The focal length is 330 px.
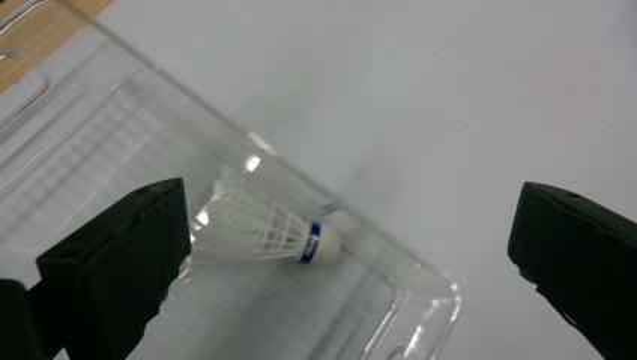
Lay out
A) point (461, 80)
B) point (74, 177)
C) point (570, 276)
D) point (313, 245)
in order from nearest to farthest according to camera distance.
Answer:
point (570, 276)
point (313, 245)
point (74, 177)
point (461, 80)

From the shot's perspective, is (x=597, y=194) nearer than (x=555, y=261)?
No

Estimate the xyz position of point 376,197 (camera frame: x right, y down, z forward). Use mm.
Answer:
(39, 11, 221)

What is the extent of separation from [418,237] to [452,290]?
0.126ft

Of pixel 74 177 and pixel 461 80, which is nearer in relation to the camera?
pixel 74 177

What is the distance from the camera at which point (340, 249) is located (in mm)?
210

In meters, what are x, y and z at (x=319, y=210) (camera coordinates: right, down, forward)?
(0.000, 0.020, 0.216)

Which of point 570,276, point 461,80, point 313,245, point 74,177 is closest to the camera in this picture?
point 570,276

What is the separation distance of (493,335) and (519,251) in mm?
151

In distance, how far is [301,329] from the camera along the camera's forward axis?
0.642ft

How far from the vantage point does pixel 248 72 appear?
0.243 meters

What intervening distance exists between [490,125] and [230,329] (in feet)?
0.742

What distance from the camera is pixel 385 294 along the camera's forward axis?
203 mm

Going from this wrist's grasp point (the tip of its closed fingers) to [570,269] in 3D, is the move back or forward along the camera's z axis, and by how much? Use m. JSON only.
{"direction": "back", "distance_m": 0.044}

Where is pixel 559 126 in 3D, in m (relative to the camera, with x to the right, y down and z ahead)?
(0.180, -0.040, 0.242)

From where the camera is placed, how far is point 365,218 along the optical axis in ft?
0.710

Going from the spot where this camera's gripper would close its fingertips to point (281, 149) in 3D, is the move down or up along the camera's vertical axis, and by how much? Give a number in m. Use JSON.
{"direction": "up", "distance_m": 0.029}

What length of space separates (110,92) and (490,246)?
0.938ft

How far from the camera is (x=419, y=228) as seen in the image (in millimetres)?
216

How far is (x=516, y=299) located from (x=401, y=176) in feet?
0.347

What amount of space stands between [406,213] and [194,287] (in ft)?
0.469

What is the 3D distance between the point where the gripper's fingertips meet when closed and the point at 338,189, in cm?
10.8

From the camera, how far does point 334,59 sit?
0.820ft

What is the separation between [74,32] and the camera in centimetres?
24.6

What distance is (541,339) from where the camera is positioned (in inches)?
7.86

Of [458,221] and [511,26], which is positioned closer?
[458,221]

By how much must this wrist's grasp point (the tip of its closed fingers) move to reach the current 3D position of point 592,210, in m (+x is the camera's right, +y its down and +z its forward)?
(0.048, -0.001, -0.045)
